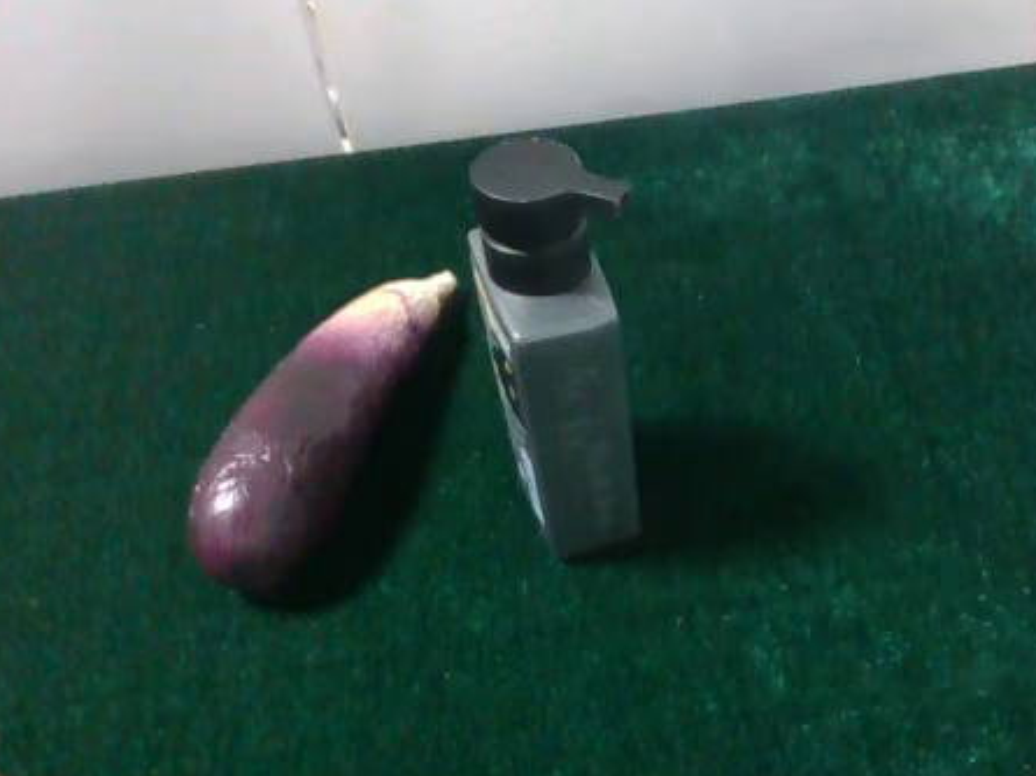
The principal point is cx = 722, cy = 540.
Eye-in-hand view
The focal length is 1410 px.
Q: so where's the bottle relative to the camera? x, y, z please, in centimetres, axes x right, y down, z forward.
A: -5.4, -7.4, 42.7
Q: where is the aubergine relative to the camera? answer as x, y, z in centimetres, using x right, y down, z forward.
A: -14.8, -1.5, 46.6
